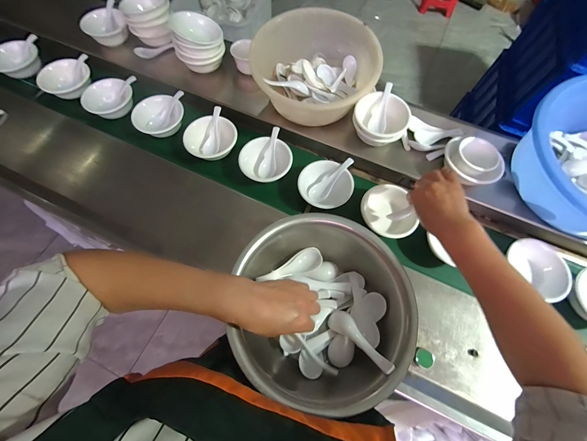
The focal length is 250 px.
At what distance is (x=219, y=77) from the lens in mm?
648

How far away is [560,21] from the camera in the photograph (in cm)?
82.0

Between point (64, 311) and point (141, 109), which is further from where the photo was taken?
point (141, 109)

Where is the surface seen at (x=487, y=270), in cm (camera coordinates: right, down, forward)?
(22.8, 5.9, 29.0)

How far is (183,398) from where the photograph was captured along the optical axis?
0.665 feet

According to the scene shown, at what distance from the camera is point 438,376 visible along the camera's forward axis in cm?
38.8

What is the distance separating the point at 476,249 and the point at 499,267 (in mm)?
30

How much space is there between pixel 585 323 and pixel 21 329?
0.802m

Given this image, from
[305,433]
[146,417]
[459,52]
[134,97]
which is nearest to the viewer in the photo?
[146,417]

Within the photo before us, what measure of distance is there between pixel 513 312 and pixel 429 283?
176 mm

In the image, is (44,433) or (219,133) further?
(219,133)

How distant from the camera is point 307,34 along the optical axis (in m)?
0.580

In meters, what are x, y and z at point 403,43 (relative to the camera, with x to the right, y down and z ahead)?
(0.902, -1.458, 2.035)

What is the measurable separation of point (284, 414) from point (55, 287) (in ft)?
0.811

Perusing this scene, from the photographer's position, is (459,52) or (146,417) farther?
(459,52)

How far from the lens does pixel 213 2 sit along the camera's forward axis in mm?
1752

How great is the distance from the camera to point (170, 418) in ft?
0.609

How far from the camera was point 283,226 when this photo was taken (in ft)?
1.210

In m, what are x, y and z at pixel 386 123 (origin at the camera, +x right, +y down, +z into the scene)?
(0.197, -0.206, 0.527)

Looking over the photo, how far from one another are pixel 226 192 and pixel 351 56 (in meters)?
0.419

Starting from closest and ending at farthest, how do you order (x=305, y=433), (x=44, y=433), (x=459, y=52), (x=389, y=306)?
(x=44, y=433)
(x=305, y=433)
(x=389, y=306)
(x=459, y=52)

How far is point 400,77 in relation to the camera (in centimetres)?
190.9

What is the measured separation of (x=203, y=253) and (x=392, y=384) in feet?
1.268
